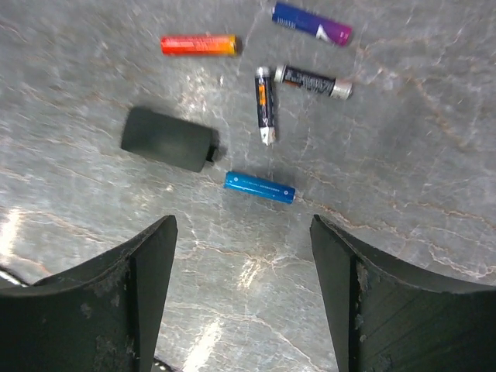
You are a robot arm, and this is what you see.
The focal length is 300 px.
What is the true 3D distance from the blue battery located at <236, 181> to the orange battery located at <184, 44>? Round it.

Roughly 8 cm

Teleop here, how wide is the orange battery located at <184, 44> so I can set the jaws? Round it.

Roughly 1 cm

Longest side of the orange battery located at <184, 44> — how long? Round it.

Roughly 4 cm

